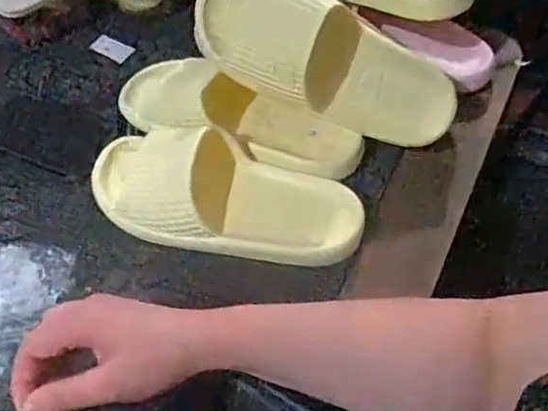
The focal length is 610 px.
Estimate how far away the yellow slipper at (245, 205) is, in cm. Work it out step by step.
Edges: (91, 172), (364, 214)
Physical size across the line of sight ≈ 24.5 cm
Size in the image = sqrt((364 - 91)^2 + (214 - 172)^2) = 276 px
Distance = focal length * physical size / size in the image = 610 * 24.5 / 276 = 54.1 cm
